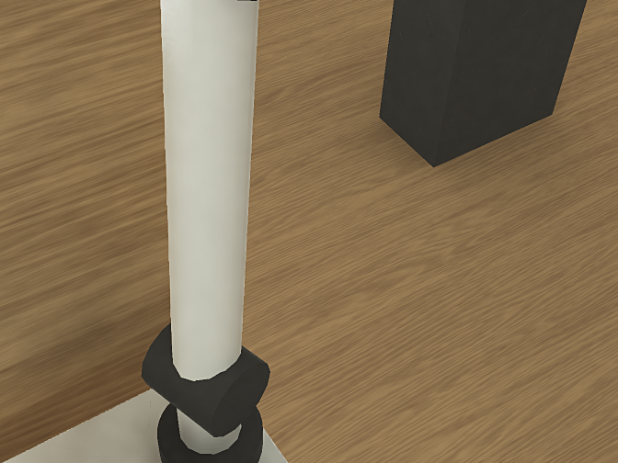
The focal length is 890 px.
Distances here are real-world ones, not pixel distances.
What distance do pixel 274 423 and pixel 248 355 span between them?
102.0 cm

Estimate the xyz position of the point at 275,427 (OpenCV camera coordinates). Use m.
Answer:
(-0.064, 0.376, 1.713)

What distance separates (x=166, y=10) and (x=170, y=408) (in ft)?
1.436

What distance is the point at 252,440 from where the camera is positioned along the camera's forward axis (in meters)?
0.809

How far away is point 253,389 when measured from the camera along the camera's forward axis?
29.45 inches

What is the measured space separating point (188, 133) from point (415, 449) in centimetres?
126.8

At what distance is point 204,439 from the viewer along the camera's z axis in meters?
0.780

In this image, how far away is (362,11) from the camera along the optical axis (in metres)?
2.716

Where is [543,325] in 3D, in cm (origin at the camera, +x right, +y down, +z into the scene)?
(50.5, 20.3, 191.0)

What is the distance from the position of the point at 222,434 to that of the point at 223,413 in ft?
0.090

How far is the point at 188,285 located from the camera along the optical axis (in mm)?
643

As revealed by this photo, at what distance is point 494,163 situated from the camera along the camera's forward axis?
2264 millimetres

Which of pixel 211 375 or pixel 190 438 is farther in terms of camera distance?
pixel 190 438

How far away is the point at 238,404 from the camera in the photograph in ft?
2.426

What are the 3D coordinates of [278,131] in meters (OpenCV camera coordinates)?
(-0.080, -0.258, 2.312)

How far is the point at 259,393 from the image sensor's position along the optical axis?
764mm

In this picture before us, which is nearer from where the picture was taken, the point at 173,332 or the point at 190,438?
the point at 173,332

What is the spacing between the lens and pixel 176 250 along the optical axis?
0.627 m

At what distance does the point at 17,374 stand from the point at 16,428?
0.271 feet

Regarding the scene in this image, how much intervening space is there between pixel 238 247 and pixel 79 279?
9.46 inches
